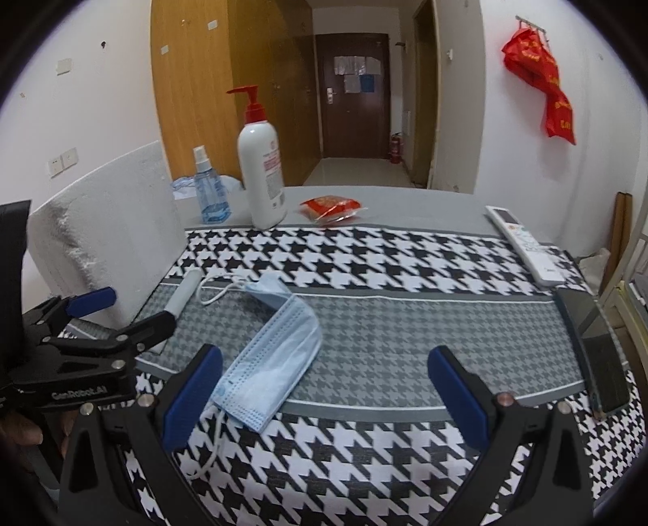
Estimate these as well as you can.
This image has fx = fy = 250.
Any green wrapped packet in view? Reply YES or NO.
NO
Along the viewing direction, how far away is the point at x=411, y=104?
approximately 7.4 feet
Does this frame include the face mask? Reply YES or NO.
YES
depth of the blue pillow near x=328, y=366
no blue pillow in this image
